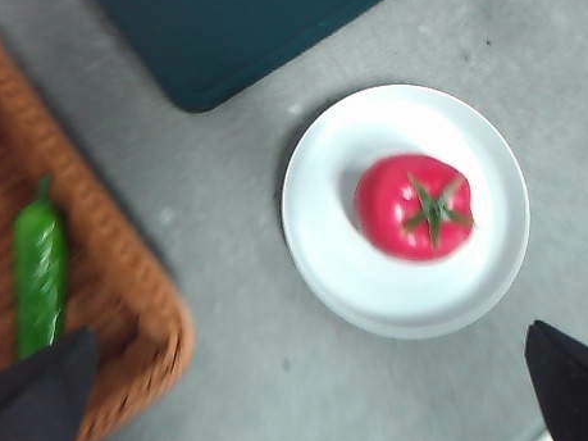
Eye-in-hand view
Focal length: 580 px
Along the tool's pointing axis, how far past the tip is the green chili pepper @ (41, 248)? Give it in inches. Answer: Still 8.8 inches.
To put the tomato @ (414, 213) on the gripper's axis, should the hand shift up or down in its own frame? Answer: In the gripper's own frame, the vertical direction toward the tomato @ (414, 213) is down.
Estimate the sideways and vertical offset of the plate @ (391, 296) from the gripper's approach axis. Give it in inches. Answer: To line the gripper up with the plate @ (391, 296) in its own frame, it should move 2.2 inches to the right and 5.7 inches down.
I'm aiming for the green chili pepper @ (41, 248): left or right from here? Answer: Pretty sure it's left.
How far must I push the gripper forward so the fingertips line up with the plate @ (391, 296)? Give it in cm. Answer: 27.1 centimeters in the pointing direction.
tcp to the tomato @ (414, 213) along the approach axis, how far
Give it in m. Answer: Something like 0.245 meters.
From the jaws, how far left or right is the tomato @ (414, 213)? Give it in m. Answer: 0.064 meters to the right or so.
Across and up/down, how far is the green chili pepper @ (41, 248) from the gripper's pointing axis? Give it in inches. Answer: Shift 6.7 inches to the left and 3.3 inches down.
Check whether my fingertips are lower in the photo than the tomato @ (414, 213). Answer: Yes.
